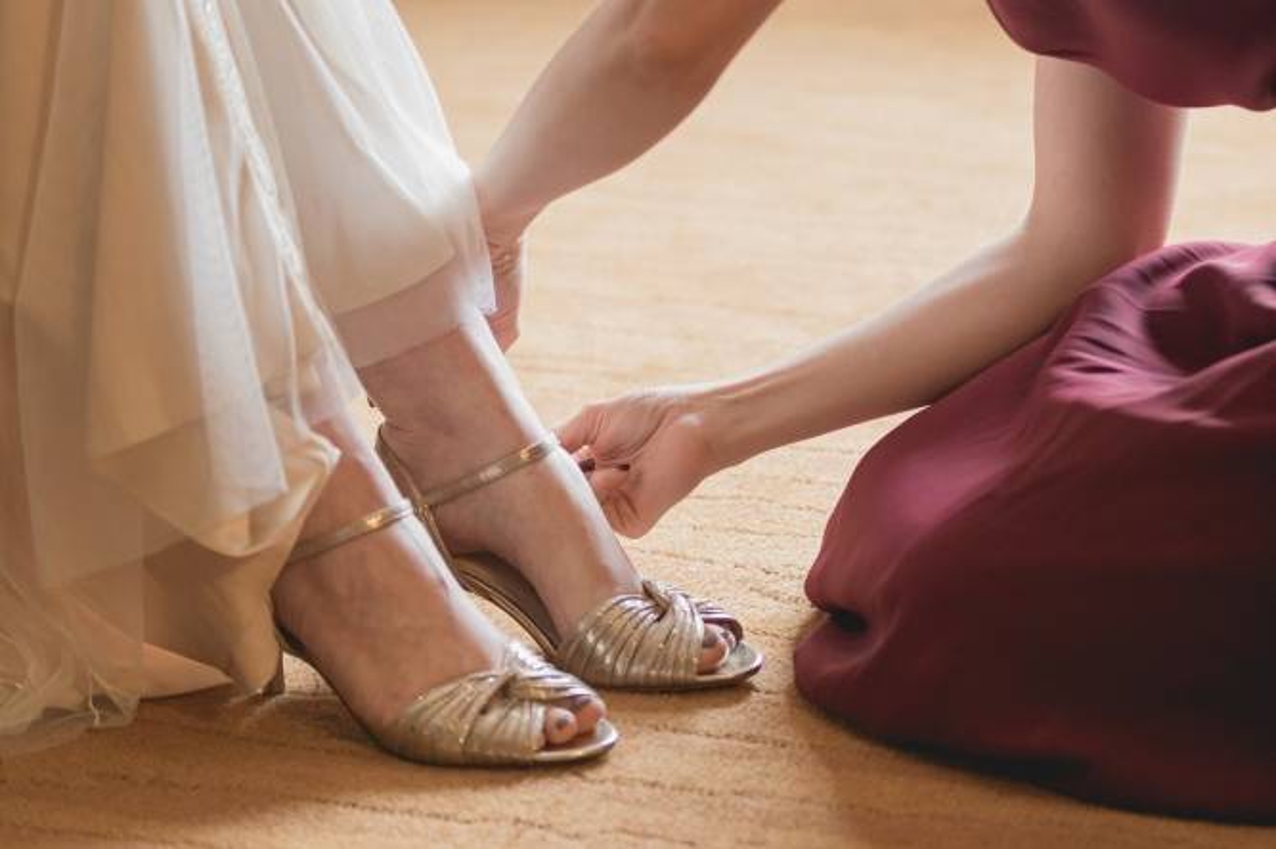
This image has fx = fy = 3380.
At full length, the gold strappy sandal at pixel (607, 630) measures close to 0.23 metres.
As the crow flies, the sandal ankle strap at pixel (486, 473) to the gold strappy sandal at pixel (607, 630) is 0.11 metres.
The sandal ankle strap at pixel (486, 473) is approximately 0.01 metres in width.
